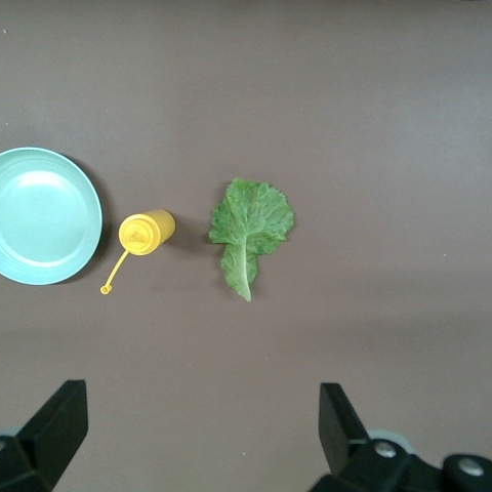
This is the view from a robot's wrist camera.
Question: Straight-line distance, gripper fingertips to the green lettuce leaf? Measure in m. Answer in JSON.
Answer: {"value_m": 0.425}

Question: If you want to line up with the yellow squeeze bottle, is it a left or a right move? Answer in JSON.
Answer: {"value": "left"}

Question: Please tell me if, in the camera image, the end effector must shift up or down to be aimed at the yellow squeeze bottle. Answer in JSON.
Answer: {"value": "up"}

